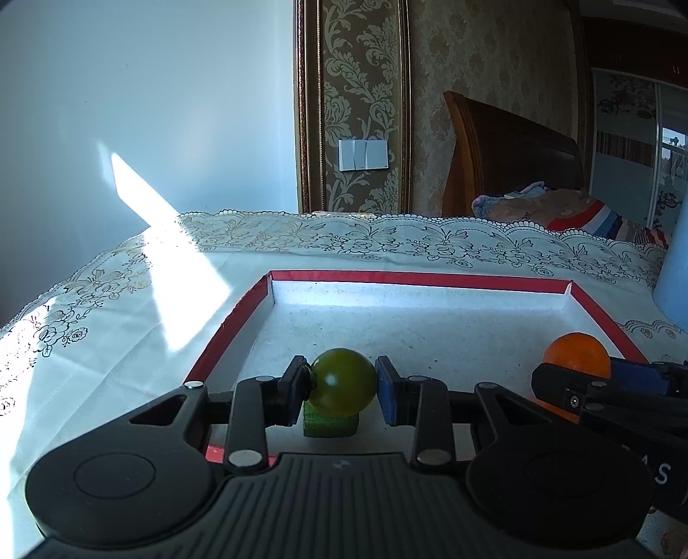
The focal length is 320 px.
Q1. How far back from the lens is the surface at <586, 149>?
Options: 205.0 cm | 418.3 cm
A1. 205.0 cm

Q2. Is the surface at <572, 188> at a shallower depth than the surface at <260, 351>?
Options: No | Yes
A2. No

Q3. Tell me how far into the scene the surface at <479, 56> sits, measured from the camera.
Options: 149.6 cm | 214.2 cm | 104.4 cm | 72.9 cm
A3. 104.4 cm

Q4. Distance of the surface at <109, 399> from the lens?
Options: 39.0 cm | 18.3 cm
A4. 18.3 cm

